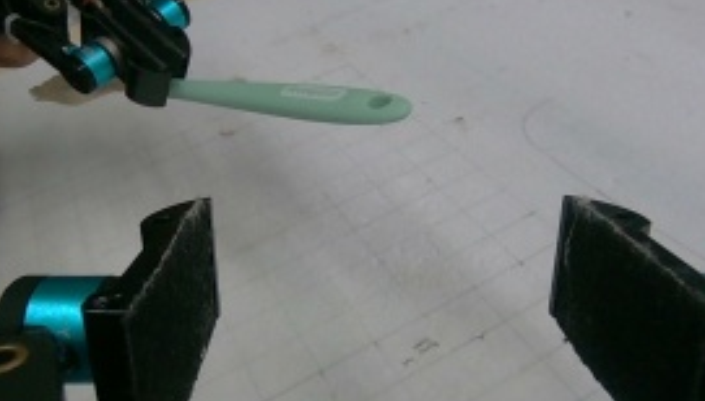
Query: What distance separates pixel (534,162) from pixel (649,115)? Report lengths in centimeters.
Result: Just about 7 cm.
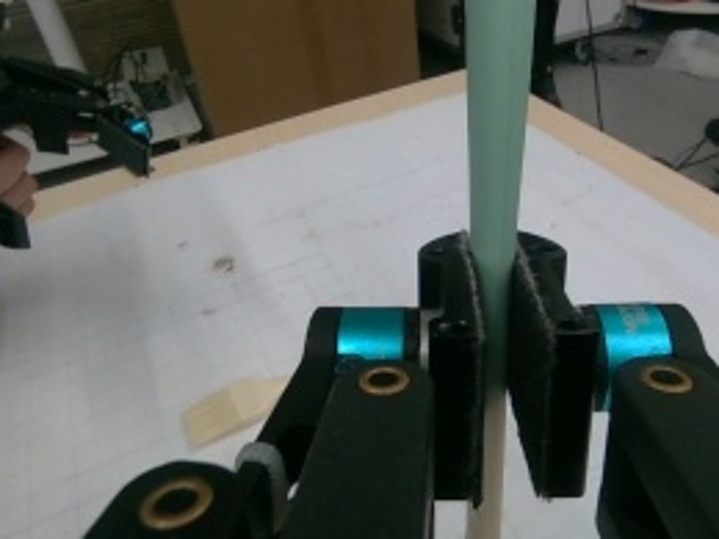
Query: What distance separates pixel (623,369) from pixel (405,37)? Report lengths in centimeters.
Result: Just about 209 cm.
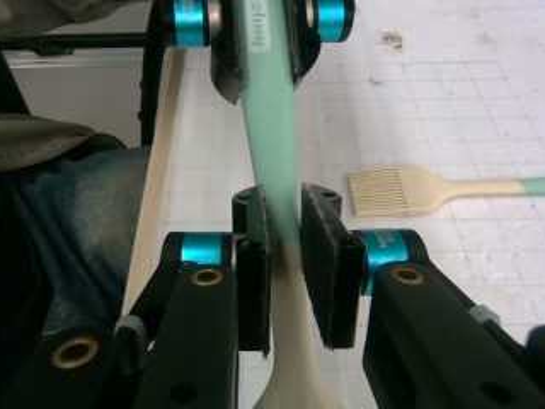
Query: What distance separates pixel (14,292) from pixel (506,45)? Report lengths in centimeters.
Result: Just about 42 cm.
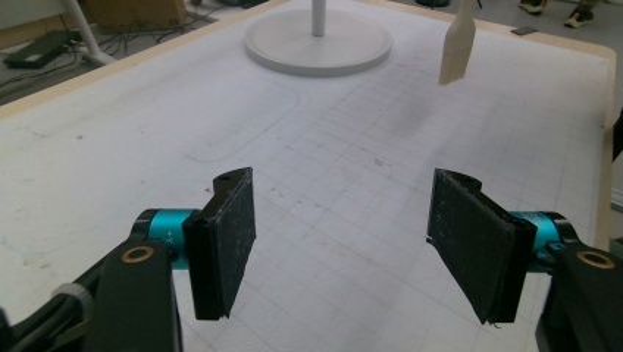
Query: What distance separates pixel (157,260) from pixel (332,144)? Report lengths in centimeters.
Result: Just about 25 cm.
